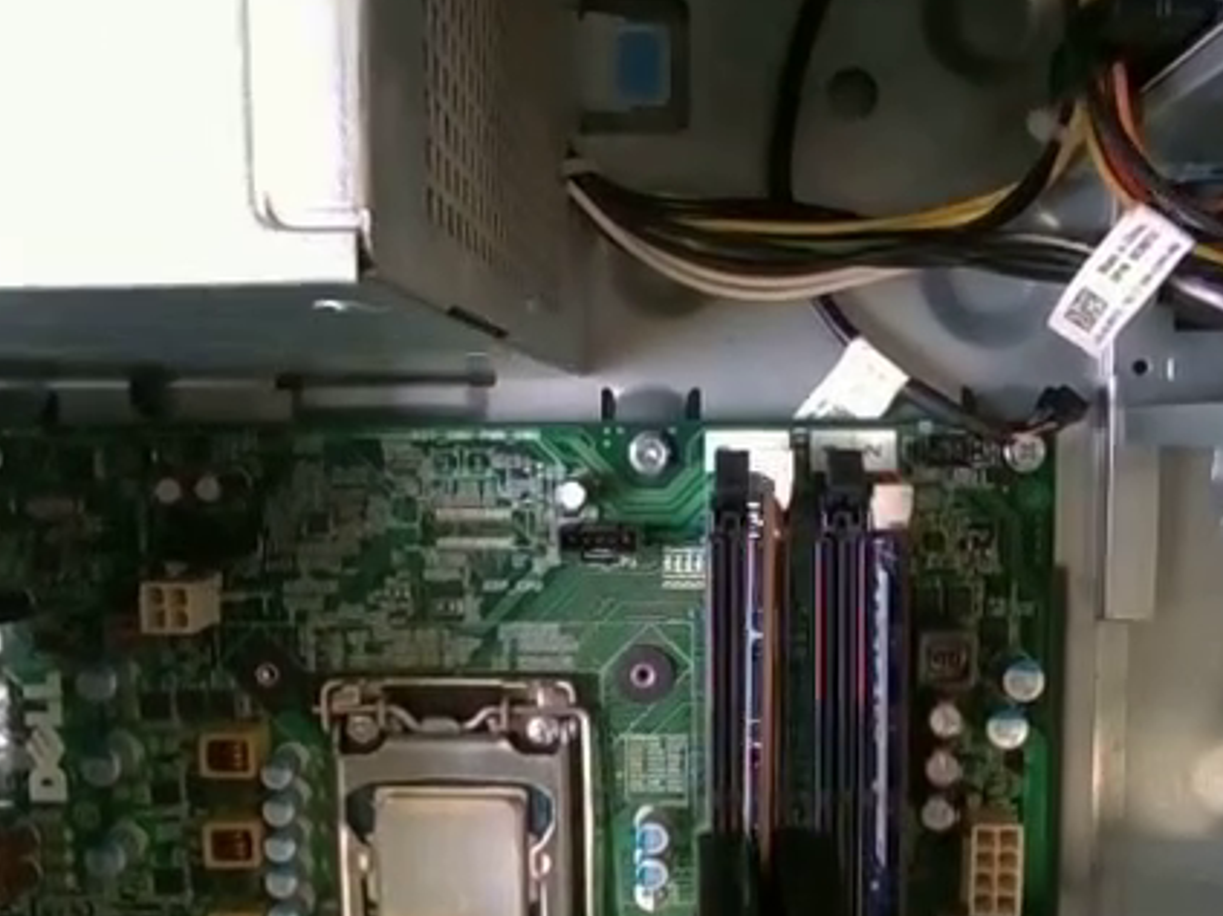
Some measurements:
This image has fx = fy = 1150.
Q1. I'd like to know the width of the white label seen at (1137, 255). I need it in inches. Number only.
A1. 0.5

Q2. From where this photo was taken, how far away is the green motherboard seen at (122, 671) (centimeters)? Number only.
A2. 22.6

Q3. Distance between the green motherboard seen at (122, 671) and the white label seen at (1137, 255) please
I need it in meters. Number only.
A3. 0.204

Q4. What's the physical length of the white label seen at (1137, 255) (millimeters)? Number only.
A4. 24

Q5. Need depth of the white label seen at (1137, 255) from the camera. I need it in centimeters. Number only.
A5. 19.0

